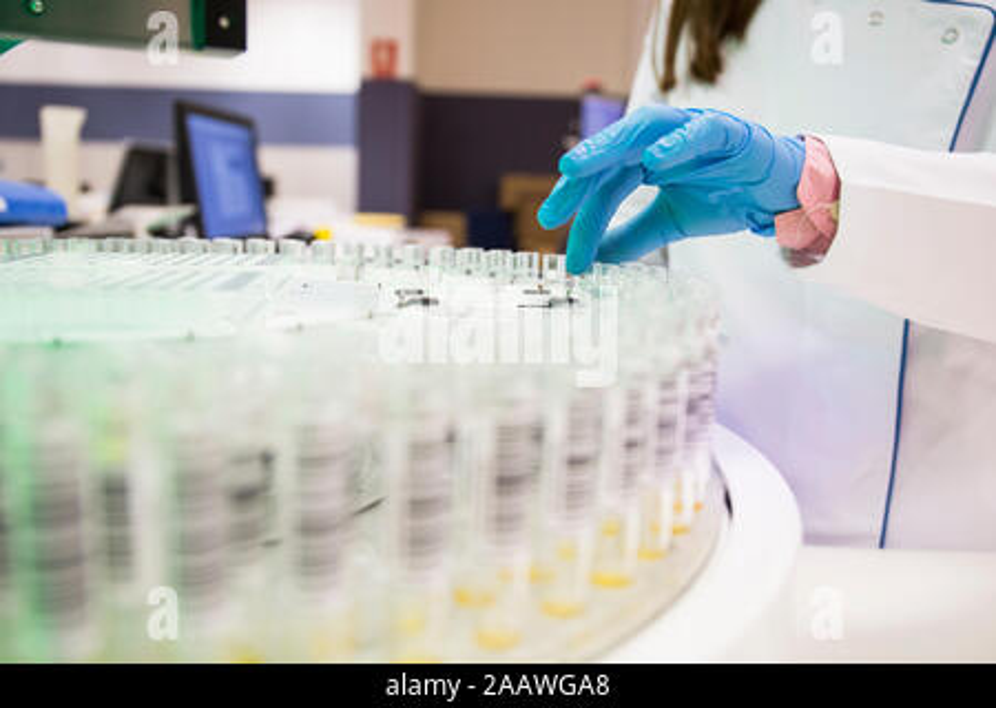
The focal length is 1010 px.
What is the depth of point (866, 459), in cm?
114.2
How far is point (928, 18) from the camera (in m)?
1.120
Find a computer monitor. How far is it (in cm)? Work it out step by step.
Position in the image: (220, 171)
Endpoints: (200, 107), (242, 237)
Apparent size = sqrt((242 - 200)^2 + (237 - 107)^2) = 137 px
Physical size ≈ 29.0 cm
Distance = focal length * physical size / apparent size = 1010 * 29.0 / 137 = 213.8 cm
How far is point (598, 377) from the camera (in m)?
0.677
